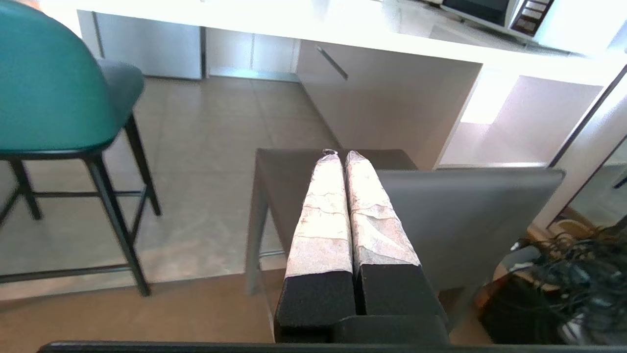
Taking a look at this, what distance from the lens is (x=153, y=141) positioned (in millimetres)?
1680

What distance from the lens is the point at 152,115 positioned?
1.865 metres

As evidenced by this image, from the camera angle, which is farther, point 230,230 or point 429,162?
point 230,230

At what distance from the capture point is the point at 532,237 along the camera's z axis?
1.257m

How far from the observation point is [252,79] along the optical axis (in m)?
2.602

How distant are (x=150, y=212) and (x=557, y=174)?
132.2cm

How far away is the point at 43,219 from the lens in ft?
3.808

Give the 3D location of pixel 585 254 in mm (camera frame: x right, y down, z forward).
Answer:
(910, 249, 1061)

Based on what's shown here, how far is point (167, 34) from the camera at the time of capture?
212.3cm

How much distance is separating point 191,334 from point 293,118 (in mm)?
1544

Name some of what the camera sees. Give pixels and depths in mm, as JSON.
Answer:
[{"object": "grey stool", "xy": [465, 221], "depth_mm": 446}, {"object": "teal stool", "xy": [49, 79], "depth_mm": 540}]

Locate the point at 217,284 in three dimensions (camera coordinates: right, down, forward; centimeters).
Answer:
(-33.2, 35.8, 109.2)

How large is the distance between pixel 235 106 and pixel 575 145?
1.842 m

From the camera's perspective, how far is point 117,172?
144.4 centimetres

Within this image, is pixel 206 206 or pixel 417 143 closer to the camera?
pixel 417 143

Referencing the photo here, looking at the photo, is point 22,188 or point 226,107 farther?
point 226,107

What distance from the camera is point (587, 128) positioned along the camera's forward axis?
1.165 m

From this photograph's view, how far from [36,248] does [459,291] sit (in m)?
1.299
